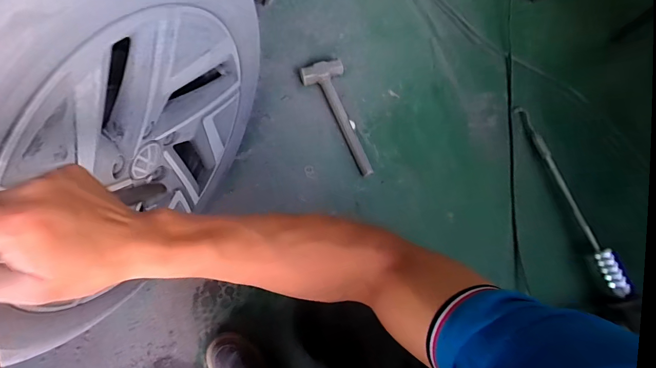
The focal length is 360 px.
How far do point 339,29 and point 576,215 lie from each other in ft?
2.487

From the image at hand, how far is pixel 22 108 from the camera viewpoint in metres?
0.306

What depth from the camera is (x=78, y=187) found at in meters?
0.253

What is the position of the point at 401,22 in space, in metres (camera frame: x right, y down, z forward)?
(0.210, -0.463, 1.027)

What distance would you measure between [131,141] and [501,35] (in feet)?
3.323

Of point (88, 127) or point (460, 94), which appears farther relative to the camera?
point (460, 94)

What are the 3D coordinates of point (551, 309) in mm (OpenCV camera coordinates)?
(159, 89, 255)

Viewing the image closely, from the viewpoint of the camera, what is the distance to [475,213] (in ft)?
2.863

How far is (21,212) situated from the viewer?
0.211 meters

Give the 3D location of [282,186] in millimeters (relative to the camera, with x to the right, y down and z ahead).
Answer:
(-114, 6, 892)

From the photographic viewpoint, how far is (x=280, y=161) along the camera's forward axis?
90.6 centimetres

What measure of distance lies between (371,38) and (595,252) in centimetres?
75.9

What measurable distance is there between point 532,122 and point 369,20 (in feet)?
1.718

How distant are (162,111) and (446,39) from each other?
81.1 cm

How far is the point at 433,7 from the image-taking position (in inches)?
40.43

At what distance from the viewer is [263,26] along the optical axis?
39.51 inches

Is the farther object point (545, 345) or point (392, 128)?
point (392, 128)

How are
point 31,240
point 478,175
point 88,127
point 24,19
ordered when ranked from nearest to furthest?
point 31,240 < point 24,19 < point 88,127 < point 478,175

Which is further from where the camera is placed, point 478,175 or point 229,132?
point 478,175

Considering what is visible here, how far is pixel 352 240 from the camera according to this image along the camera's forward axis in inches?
13.13

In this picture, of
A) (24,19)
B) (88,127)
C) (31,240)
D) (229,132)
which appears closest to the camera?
(31,240)

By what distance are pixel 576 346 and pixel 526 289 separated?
71.1cm

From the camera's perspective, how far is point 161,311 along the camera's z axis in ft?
2.653
